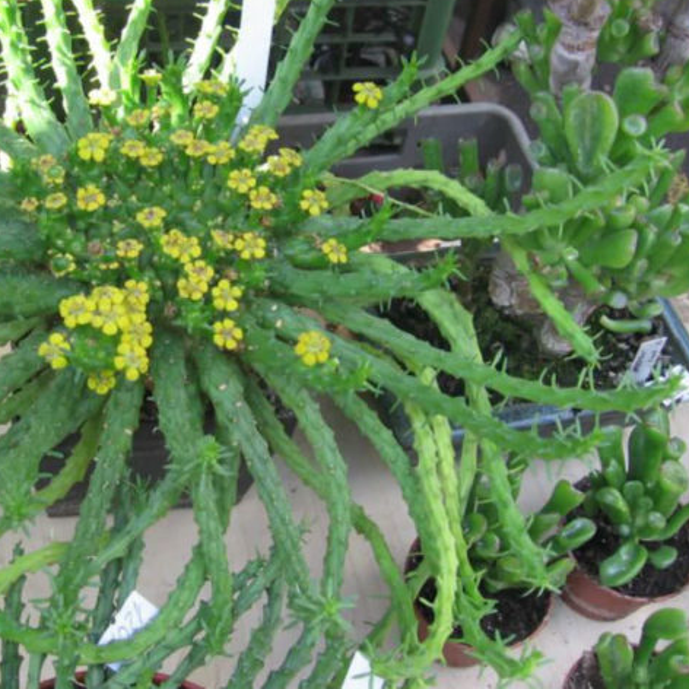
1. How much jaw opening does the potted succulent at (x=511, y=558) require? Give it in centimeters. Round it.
8 centimeters
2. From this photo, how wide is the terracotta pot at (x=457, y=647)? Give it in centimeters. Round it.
7 centimeters
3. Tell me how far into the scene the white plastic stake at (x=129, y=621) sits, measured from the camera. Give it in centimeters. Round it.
79 centimeters
